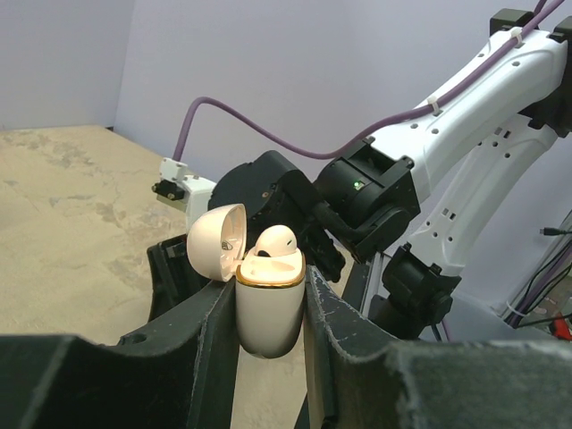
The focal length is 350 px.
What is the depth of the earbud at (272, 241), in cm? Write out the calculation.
Real size ≈ 1.5 cm
Edges: (256, 241), (296, 241)
Apparent size = 296 − 256 = 40 px
Depth = focal length × real size ÷ apparent size = 350 × 1.5 ÷ 40 = 13.1 cm
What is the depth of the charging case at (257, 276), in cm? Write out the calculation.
Real size ≈ 5.0 cm
Edges: (215, 208), (296, 339)
Apparent size = √((296 − 215)² + (339 − 208)²) = 154 px
Depth = focal length × real size ÷ apparent size = 350 × 5.0 ÷ 154 = 11.4 cm
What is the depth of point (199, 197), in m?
0.306
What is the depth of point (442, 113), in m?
0.297
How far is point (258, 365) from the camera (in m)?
0.397
